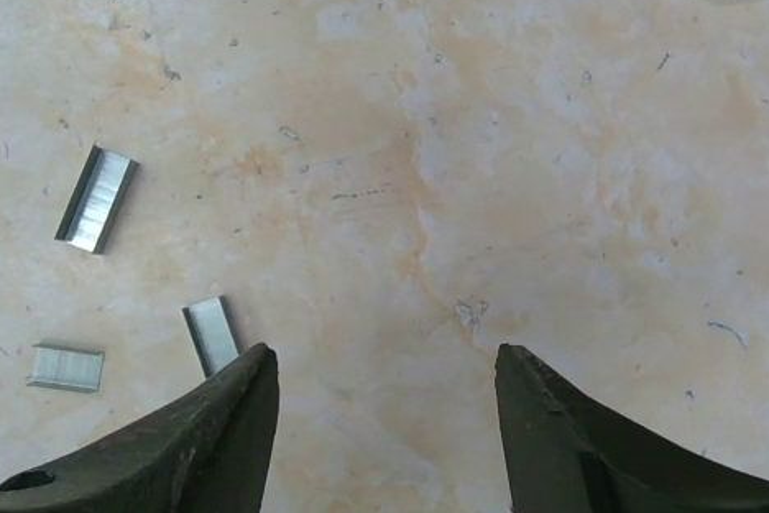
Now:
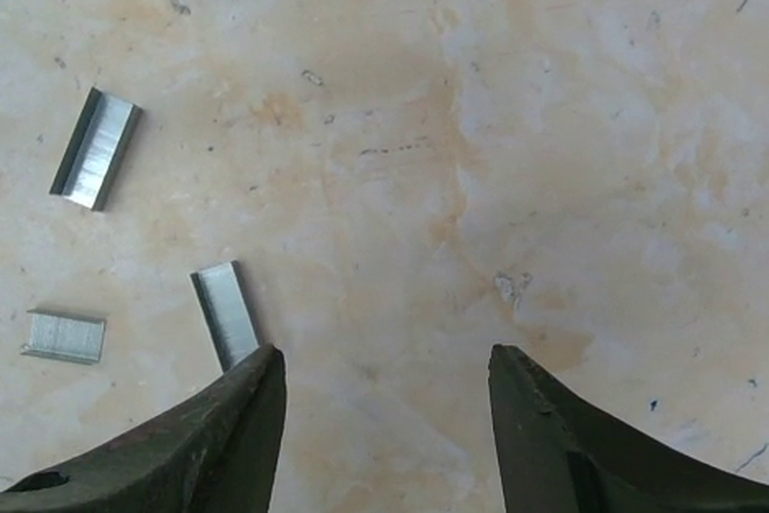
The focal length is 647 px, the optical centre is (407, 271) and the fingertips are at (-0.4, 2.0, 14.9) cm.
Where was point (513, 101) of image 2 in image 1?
[466, 149]
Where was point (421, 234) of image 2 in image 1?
[388, 268]
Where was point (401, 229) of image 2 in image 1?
[371, 264]
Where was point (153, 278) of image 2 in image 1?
[147, 313]
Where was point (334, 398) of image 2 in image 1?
[314, 419]
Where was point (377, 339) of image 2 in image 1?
[351, 364]
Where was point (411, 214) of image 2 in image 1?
[379, 251]
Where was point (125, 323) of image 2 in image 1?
[122, 354]
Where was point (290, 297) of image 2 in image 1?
[272, 328]
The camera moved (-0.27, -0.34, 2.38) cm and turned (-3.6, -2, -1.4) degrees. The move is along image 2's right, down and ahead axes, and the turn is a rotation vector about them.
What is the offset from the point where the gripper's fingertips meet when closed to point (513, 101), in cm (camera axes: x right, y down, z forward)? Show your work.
Match in image 1: (466, 149)
Lens distortion: small
With the camera's turn undone = (466, 149) rotated by (3.6, 2, 1.4) degrees = (493, 108)
Disparity in x = 493 - 513 = -20 px
Pixels from centre = 493 - 407 = 86 px
Depth = (focal length × move right - pixels from centre × move ahead) / disparity = (647 × (-0.27) - 86 × 2.38) / (-20) = (-174.69 - 204.68) / (-20) = -379.37 / (-20) = 19.0 cm
Right of the camera = (x - centre x) × depth / focal length = (513 - 407) × 19.0 / 647 = 3.1 cm
Down from the camera = (y - centre y) × depth / focal length = (101 - 271) × 19.0 / 647 = -5.0 cm
From the fingertips = (right, down, depth) - fingertips = (3.1, -5.0, 19.0) - (-0.4, 2.0, 14.9) = (3.5, -7.0, 4.1) cm
Between the fingers? no
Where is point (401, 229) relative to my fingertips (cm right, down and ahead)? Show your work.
Match in image 1: (371, 264)
Lens distortion: small
With the camera's turn undone = (371, 264) rotated by (3.6, 2, 1.4) degrees = (394, 223)
Disparity in x = 394 - 401 = -7 px, too small to triangulate
Estimated depth ≈ 19.7 cm
Right of the camera = (x - centre x) × depth / focal length = (401 - 407) × 19.7 / 647 = -0.2 cm
Down from the camera = (y - centre y) × depth / focal length = (229 - 271) × 19.7 / 647 = -1.3 cm
From the fingertips = (right, down, depth) - fingertips = (-0.2, -1.3, 19.7) - (-0.4, 2.0, 14.9) = (0.2, -3.3, 4.8) cm
Between the fingers? no
